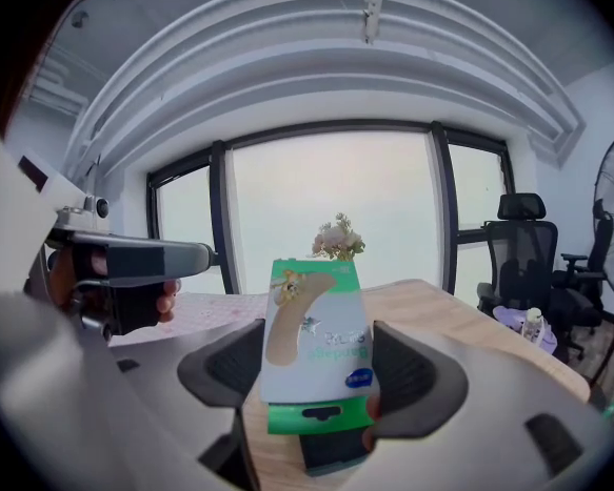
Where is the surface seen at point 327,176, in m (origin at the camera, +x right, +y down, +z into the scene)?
(0.137, -0.490, 1.057)

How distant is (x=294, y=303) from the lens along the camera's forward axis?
10.3cm

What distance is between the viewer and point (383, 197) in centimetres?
102.5

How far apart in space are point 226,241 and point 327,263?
1.169 metres

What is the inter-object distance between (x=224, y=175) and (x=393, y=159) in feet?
4.163

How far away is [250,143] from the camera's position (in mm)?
1068

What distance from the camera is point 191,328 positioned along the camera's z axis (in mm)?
464

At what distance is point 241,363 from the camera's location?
0.066 m

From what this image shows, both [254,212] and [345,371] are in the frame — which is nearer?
[345,371]

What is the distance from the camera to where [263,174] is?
110.8 cm

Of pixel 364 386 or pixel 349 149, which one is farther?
pixel 349 149

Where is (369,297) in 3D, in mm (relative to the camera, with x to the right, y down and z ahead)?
(254, 214, 608)

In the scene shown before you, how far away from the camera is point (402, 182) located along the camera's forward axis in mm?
994

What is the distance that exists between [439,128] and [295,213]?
1.306 metres

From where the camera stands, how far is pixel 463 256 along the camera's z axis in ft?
3.114

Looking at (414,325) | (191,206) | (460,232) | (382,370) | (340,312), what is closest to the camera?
(382,370)

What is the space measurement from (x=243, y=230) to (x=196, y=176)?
25.57 inches

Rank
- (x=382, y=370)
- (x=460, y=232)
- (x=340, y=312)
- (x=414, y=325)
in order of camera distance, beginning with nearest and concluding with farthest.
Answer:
1. (x=382, y=370)
2. (x=340, y=312)
3. (x=414, y=325)
4. (x=460, y=232)

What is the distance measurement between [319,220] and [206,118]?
3.350ft

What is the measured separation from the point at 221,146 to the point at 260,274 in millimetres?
1047

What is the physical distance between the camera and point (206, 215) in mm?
1175

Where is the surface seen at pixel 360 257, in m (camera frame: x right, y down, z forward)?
(0.382, 0.084, 1.091)
